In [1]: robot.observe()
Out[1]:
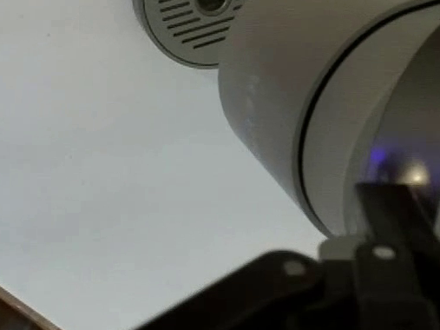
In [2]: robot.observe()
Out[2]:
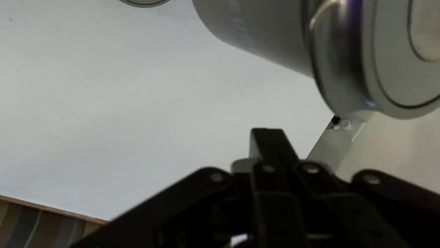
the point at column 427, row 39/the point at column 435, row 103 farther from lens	the point at column 435, row 103
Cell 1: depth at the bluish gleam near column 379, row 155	18.5 centimeters
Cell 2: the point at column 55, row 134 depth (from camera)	39.9 centimeters
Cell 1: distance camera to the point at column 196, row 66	49.8 centimeters
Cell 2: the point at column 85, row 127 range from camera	41.6 centimeters
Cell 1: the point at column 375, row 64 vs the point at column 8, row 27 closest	the point at column 375, row 64
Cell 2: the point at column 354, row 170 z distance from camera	109.2 centimeters
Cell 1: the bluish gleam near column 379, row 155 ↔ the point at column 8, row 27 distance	34.4 centimeters
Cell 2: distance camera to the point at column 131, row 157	47.0 centimeters
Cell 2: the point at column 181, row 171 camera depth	53.5 centimeters
